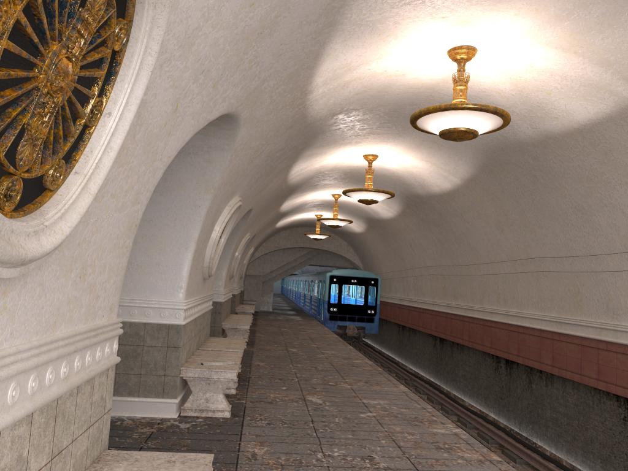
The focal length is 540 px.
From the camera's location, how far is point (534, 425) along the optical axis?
31.0 ft

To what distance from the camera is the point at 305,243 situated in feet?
80.9

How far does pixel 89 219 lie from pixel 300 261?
941 inches

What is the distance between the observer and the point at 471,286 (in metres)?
12.3

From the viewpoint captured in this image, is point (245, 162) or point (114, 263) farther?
point (245, 162)

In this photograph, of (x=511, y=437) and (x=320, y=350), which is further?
(x=320, y=350)

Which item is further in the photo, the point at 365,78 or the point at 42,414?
the point at 365,78

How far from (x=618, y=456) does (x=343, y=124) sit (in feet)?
19.3

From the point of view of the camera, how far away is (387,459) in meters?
4.81

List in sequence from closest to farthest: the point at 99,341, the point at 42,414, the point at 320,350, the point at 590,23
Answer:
the point at 42,414
the point at 99,341
the point at 590,23
the point at 320,350

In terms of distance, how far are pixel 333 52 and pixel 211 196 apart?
6.32ft

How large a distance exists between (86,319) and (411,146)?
7690 millimetres

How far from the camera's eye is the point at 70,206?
191 centimetres

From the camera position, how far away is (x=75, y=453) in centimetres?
255

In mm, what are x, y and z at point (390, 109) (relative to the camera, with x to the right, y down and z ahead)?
(1077, -1763, 7608)

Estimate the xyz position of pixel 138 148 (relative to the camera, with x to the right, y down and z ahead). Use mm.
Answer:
(-877, -435, 2725)

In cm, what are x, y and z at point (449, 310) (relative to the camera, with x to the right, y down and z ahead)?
(342, 189, 1377)

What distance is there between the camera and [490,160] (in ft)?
28.1

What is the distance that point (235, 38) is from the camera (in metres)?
3.16

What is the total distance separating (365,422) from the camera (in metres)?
6.06

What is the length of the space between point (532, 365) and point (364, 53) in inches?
262

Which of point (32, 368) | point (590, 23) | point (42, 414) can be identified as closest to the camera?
point (32, 368)

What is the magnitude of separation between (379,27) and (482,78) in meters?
2.05
